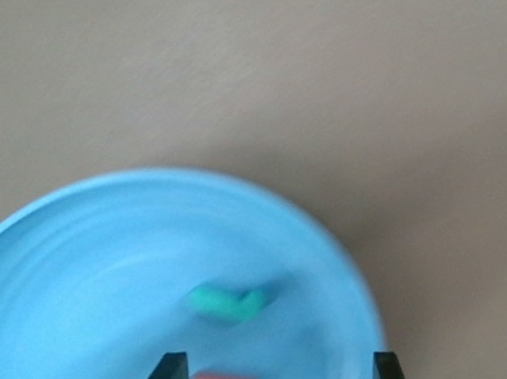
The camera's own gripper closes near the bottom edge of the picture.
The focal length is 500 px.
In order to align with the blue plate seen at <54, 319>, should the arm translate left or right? left
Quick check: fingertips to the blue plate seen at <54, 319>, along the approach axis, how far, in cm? 5.5
